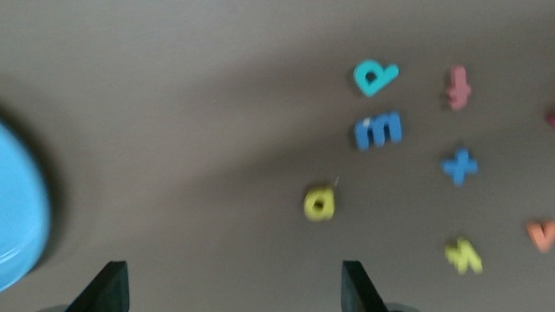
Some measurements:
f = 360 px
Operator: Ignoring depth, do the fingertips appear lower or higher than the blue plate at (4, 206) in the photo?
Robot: In the photo, the fingertips appear lower than the blue plate at (4, 206).
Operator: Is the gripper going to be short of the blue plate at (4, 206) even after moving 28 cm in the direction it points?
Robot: Nope.
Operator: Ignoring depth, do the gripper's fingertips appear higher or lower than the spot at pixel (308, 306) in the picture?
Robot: In the picture, the gripper's fingertips appear higher than the spot at pixel (308, 306).
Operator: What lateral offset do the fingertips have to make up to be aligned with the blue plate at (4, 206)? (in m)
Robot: It comes to 0.21 m left.
